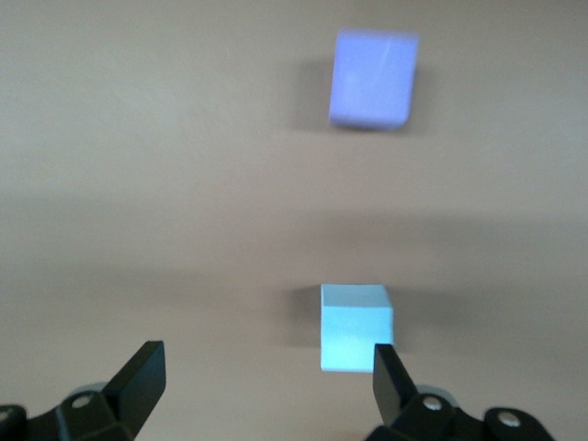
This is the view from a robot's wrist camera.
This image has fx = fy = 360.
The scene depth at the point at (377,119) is 0.278 m.
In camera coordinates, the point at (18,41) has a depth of 0.348 m.
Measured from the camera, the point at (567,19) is 0.313 m away.
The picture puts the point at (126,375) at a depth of 0.121 m.
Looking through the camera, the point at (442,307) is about 0.363 m away.
